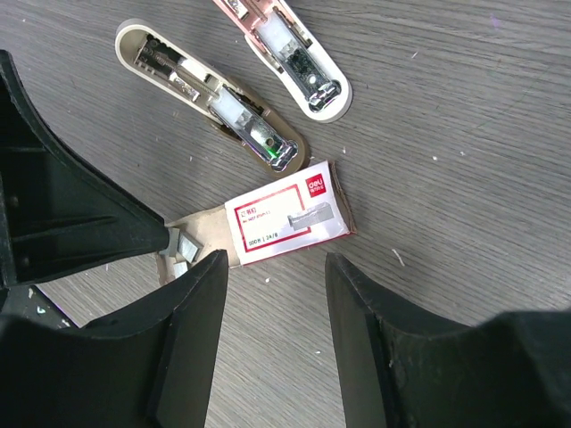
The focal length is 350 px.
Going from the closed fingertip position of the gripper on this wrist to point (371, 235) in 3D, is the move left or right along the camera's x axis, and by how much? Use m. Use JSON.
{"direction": "right", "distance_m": 0.049}

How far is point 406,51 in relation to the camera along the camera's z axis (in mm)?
170

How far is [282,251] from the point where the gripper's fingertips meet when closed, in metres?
0.04

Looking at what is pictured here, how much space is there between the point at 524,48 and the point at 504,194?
0.206 feet

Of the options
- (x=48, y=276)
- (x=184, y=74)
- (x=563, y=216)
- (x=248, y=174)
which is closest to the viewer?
(x=563, y=216)

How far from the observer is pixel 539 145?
0.482 ft

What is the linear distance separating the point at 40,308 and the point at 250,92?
28.0 cm

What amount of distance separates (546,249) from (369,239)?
75 mm

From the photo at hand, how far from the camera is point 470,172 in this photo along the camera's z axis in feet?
0.52

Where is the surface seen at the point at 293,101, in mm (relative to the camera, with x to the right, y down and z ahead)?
(7, -66, 198)

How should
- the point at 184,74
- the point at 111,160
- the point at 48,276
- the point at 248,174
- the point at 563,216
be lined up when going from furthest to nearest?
1. the point at 111,160
2. the point at 248,174
3. the point at 184,74
4. the point at 48,276
5. the point at 563,216

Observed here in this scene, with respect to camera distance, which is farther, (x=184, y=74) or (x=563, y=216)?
(x=184, y=74)

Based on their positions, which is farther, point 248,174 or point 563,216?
point 248,174

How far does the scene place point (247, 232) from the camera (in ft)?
0.66

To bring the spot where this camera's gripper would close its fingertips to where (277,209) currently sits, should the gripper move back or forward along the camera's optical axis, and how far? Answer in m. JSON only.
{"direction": "forward", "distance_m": 0.041}

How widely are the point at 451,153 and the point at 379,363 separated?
12.4 cm

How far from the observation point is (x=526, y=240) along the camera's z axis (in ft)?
0.49

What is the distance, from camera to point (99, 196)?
175 mm

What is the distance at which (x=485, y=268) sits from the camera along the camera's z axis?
0.16 m

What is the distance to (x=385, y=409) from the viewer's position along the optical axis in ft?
0.23

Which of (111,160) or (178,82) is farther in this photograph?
(111,160)

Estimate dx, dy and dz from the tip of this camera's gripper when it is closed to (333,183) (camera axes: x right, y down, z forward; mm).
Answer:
(29, -35, 28)

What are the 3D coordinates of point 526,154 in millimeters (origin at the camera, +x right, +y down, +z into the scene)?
(106, -27, 149)

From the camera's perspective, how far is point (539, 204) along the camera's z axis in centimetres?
14.7

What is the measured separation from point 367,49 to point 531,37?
0.230 ft

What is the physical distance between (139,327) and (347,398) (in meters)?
0.07

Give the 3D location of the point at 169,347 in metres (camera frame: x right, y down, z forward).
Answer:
(-0.023, 0.027, 0.073)
